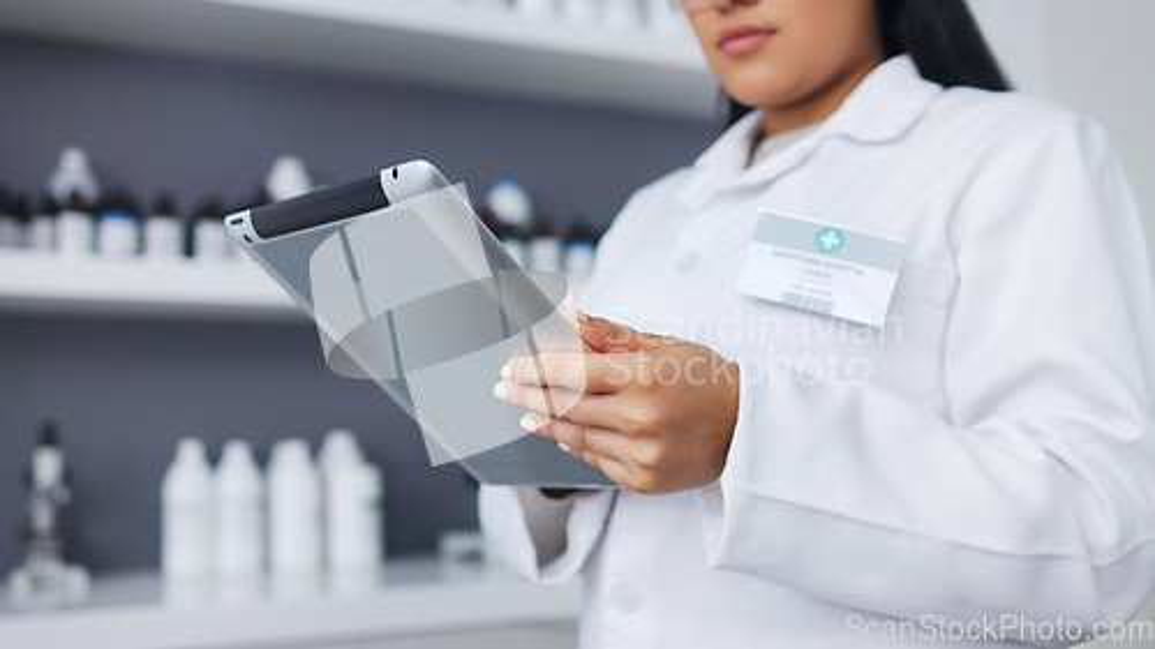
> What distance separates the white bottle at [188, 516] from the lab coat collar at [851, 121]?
The straight-line distance between the white bottle at [188, 516] and the lab coat collar at [851, 121] is 0.856 m.
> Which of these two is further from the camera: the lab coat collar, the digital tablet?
For the lab coat collar versus the digital tablet, the deeper object is the lab coat collar.
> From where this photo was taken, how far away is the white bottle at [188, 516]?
The white bottle at [188, 516] lies at roughly 1.522 m from the camera.
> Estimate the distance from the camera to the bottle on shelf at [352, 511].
Judging by eye, the bottle on shelf at [352, 511] is 1.586 m from the camera.
